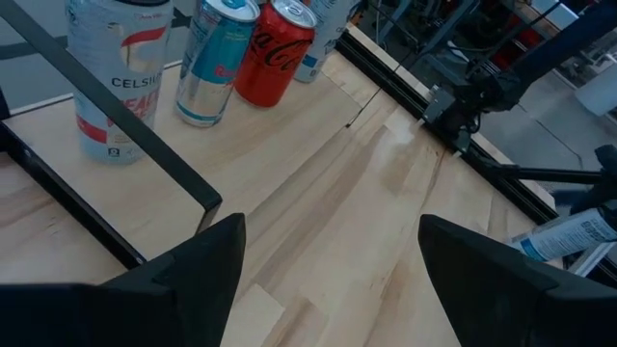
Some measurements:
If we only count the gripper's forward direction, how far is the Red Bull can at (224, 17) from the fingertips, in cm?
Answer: 17.9
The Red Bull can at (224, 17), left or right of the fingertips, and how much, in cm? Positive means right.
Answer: -8.0
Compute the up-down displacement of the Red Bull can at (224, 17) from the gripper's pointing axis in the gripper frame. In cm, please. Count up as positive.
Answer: +9.0
